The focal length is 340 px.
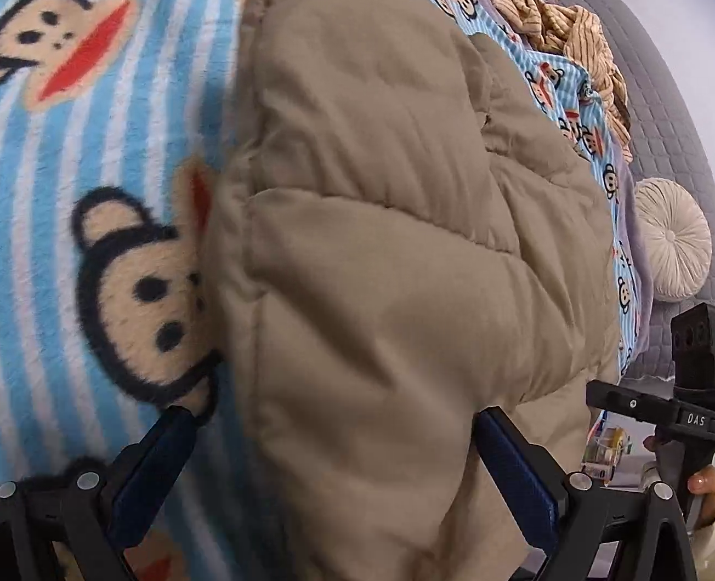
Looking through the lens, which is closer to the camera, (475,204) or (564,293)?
(475,204)

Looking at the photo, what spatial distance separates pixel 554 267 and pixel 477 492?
9.2 cm

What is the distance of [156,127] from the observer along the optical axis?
8.9cm

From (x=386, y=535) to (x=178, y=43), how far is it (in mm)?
180

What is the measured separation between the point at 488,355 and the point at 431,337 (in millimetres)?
26

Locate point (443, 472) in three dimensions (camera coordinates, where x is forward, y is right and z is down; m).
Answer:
(0.077, 0.023, 0.047)

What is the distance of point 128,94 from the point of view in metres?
0.082

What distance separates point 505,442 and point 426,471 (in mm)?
26

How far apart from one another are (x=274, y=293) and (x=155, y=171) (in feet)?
0.220

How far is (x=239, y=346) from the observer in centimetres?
5.9

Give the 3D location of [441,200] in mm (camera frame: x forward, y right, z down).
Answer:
(74, 19, -21)

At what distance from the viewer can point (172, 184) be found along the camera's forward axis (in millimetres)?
91

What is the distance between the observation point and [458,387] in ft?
0.260

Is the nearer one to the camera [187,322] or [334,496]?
[334,496]

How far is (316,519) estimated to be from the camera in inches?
2.40

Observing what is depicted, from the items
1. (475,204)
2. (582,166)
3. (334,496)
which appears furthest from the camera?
(582,166)

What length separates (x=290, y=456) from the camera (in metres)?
0.061

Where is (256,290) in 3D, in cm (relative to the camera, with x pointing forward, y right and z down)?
(6.0, -1.8, 0.0)

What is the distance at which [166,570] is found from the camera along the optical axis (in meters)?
0.073

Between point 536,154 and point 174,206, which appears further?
point 536,154

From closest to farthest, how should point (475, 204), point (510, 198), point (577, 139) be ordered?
point (475, 204), point (510, 198), point (577, 139)

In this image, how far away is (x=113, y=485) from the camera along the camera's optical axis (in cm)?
5.2
